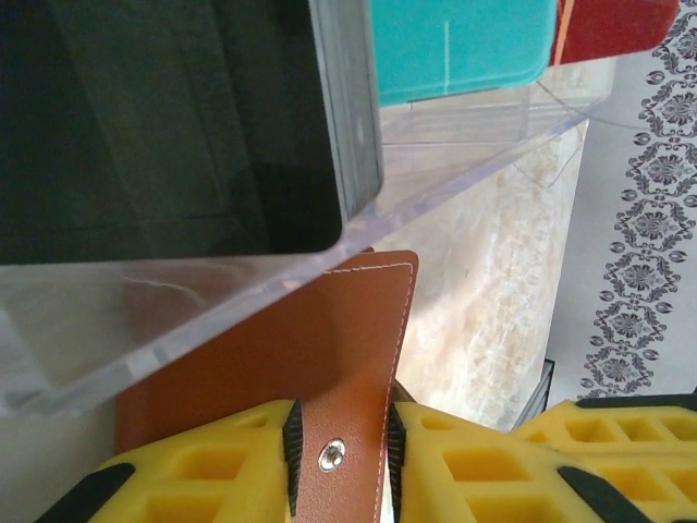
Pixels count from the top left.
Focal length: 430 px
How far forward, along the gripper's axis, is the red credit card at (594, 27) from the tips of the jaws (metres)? It's 0.010 metres.
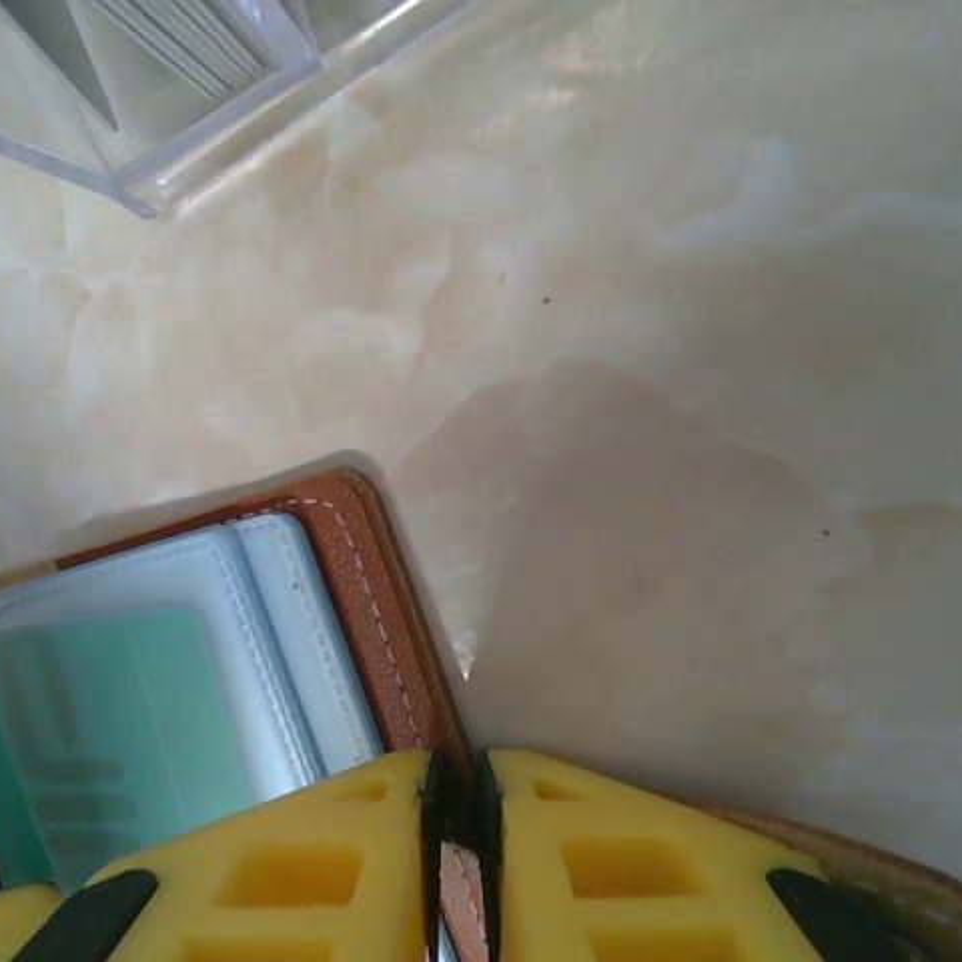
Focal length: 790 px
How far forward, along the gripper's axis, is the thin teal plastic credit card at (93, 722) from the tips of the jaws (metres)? It's 0.017 metres.
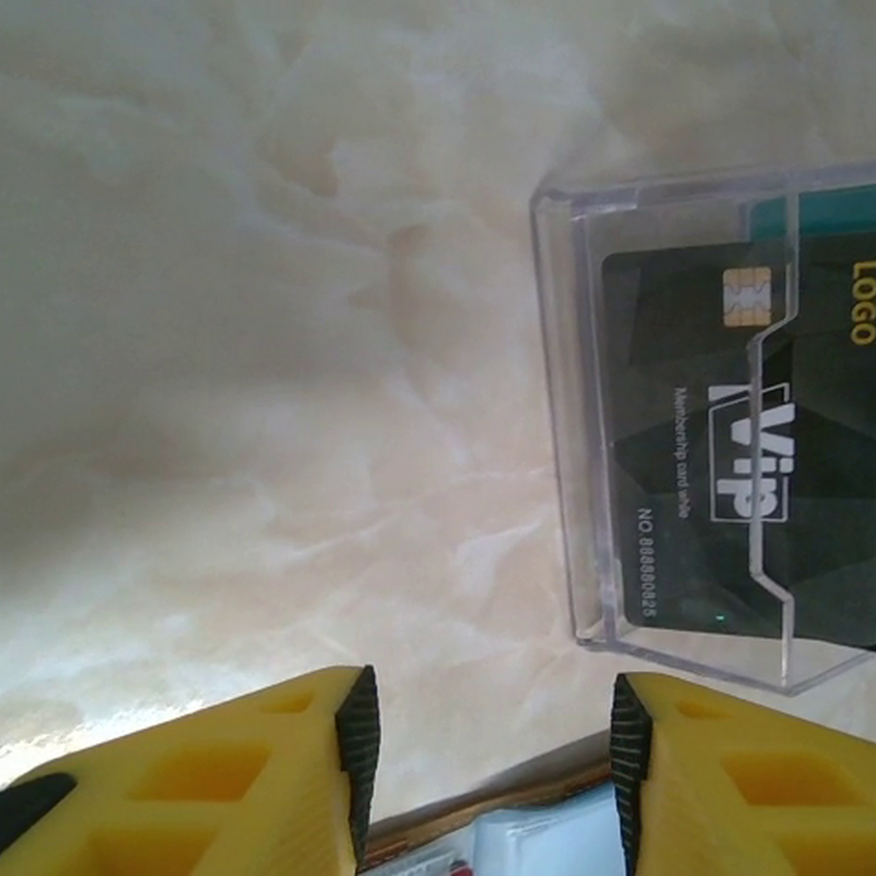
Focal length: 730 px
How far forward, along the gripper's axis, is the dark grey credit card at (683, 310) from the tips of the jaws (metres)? It's 0.071 metres.
